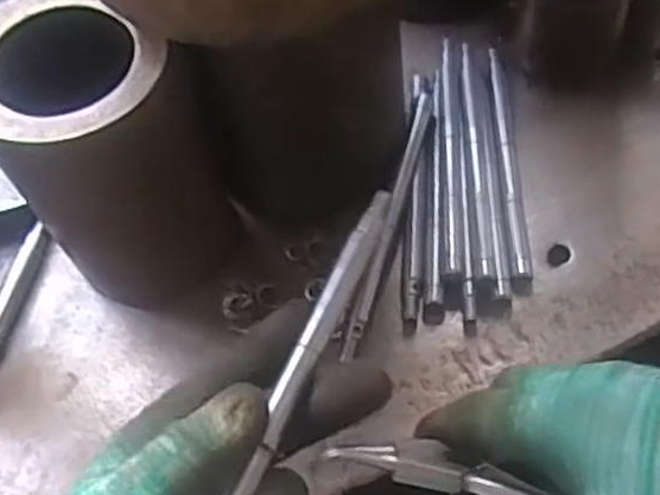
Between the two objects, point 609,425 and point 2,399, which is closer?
point 609,425

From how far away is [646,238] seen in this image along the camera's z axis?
436 millimetres

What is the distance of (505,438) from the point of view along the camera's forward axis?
28.9cm

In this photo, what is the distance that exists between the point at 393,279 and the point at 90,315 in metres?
0.16

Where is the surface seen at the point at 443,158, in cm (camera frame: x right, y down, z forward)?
(6.5, -5.0, 45.7)

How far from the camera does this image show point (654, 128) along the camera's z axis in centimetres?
47.3

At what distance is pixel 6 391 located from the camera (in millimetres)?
428

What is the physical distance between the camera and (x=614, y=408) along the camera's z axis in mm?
267

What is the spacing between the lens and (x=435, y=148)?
462mm

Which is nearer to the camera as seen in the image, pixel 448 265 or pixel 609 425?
pixel 609 425

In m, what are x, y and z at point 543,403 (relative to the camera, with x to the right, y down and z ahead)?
(0.077, 0.056, 0.282)

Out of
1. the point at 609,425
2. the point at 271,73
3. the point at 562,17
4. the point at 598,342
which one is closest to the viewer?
the point at 609,425

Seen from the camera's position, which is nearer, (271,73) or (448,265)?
(271,73)

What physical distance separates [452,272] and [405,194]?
2.13 inches

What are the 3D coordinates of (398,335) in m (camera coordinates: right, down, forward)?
(0.036, 0.046, 0.416)

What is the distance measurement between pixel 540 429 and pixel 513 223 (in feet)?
0.59

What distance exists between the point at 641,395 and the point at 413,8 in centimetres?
33.3

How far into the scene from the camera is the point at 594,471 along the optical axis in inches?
10.30

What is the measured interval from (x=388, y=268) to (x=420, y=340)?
4.5 cm

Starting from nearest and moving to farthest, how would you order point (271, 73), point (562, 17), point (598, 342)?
1. point (271, 73)
2. point (598, 342)
3. point (562, 17)

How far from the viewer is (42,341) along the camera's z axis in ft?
1.44

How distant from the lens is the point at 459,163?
453 mm

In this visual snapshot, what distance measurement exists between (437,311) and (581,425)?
159 millimetres
